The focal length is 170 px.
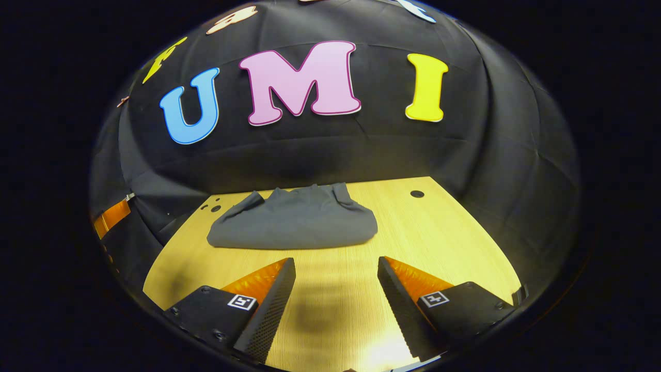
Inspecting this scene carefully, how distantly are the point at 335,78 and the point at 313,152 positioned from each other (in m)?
0.302

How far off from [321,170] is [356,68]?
0.439 metres

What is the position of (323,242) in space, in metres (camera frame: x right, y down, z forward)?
(-0.020, 0.142, 0.381)

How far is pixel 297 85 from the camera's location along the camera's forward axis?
388 millimetres

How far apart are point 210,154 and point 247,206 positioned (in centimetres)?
30.7

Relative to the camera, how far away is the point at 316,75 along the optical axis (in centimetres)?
36.9

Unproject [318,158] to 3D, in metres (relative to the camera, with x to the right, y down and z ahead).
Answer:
(-0.048, -0.132, 0.598)

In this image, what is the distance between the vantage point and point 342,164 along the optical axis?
2.034 ft

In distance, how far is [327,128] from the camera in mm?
508

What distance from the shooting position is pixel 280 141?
1.733ft

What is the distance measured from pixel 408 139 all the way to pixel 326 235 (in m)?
0.479

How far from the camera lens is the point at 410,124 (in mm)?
495

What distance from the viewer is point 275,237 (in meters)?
0.396

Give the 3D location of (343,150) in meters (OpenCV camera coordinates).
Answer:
(0.044, -0.162, 0.576)

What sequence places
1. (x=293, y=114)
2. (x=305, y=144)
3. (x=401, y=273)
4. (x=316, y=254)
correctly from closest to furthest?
(x=401, y=273) < (x=316, y=254) < (x=293, y=114) < (x=305, y=144)

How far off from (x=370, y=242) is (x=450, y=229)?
24.9 centimetres

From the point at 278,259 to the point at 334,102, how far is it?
521mm

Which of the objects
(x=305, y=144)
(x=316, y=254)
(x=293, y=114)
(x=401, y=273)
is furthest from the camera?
(x=305, y=144)

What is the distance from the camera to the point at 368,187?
66.3 centimetres

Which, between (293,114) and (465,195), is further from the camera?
(465,195)

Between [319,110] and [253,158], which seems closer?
[319,110]

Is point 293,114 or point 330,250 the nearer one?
point 330,250

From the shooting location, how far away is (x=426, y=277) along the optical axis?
91mm
